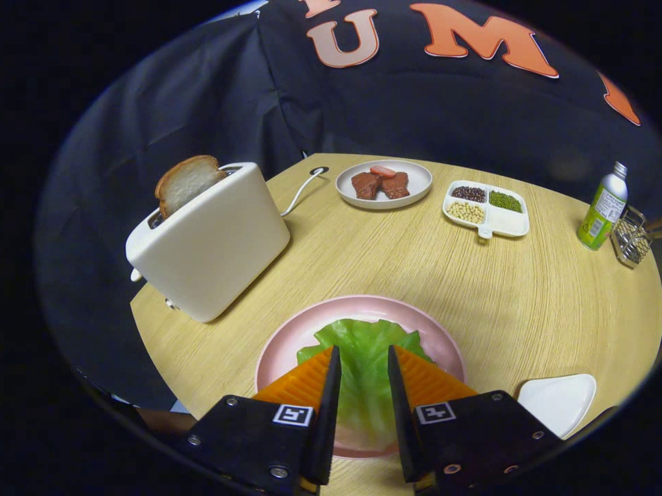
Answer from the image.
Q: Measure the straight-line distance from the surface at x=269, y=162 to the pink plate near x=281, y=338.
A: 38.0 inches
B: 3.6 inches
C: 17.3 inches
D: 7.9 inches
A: A
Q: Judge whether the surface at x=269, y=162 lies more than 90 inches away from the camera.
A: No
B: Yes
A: A
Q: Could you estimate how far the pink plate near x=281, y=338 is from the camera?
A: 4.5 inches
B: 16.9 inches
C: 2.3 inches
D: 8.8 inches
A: D
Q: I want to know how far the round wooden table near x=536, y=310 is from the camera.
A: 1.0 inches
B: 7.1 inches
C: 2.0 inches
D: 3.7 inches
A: B
